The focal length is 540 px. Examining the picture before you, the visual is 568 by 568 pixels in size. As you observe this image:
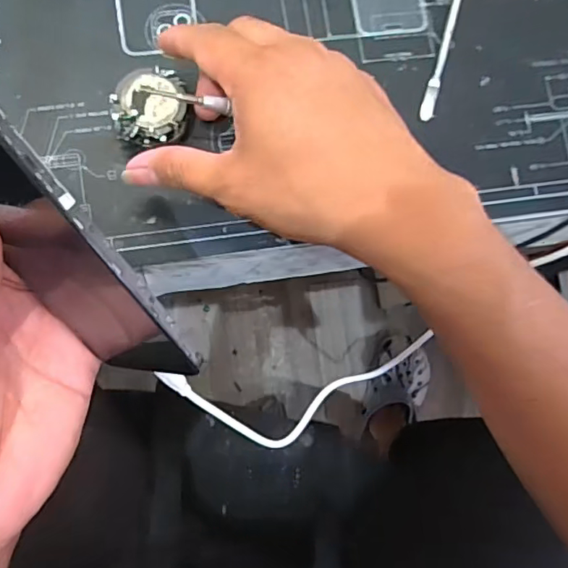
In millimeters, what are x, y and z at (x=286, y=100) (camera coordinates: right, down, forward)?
(0, -77, 231)

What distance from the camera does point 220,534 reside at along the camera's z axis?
49.1 cm

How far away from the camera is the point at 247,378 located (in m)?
1.080

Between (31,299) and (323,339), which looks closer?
(31,299)

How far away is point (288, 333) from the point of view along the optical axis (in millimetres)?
1109

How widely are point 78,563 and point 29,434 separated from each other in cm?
26.4

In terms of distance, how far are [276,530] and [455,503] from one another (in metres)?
0.221

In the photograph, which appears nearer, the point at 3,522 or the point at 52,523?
the point at 3,522

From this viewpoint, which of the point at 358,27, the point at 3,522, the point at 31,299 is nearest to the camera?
the point at 3,522

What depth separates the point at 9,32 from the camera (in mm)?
313

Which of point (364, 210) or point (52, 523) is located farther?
point (52, 523)

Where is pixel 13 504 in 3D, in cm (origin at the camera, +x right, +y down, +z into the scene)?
(-11.3, 9.2, 21.8)

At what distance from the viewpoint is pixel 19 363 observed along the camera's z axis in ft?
0.767

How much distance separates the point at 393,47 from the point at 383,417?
0.816 m

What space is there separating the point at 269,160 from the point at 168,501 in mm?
370

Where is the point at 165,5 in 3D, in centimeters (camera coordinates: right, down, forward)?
(-7.2, -16.8, 32.8)

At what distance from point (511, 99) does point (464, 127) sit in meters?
0.038

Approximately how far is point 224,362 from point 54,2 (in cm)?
82.5

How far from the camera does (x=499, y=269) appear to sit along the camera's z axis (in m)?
0.240

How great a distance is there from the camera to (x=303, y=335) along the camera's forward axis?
1110mm

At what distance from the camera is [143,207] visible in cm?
31.1

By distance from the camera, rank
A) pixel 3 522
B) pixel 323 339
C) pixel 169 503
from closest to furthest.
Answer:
pixel 3 522 < pixel 169 503 < pixel 323 339

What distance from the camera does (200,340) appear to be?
1.088 meters
